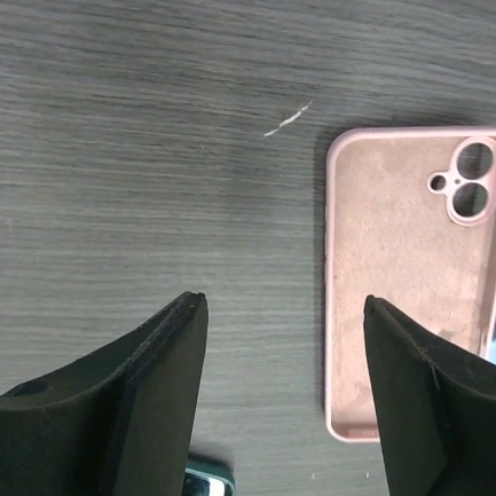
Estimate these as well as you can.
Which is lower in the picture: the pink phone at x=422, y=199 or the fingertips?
In the picture, the fingertips appear lower than the pink phone at x=422, y=199.
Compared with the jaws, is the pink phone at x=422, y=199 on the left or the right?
Right, as far as I can tell.
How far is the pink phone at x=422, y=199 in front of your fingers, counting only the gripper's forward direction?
0.065 m forward.
